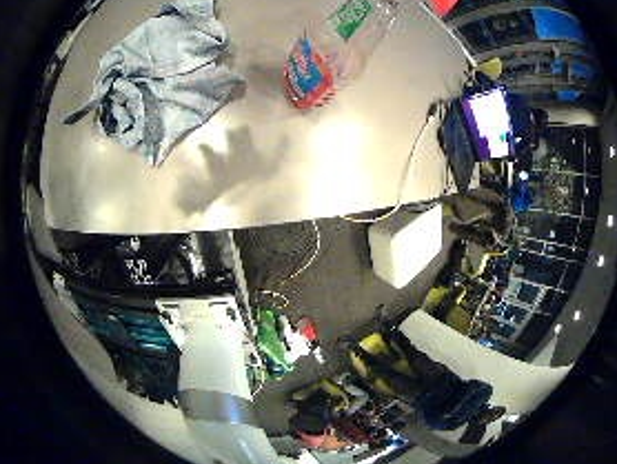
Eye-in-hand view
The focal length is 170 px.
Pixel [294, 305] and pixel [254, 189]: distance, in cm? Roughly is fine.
117 cm
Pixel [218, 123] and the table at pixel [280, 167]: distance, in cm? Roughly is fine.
13 cm
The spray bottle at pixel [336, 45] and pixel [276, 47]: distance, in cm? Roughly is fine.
20 cm
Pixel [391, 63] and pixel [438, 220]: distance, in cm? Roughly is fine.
127 cm
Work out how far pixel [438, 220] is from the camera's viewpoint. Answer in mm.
1137 mm
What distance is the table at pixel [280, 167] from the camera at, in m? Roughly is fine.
0.27 m
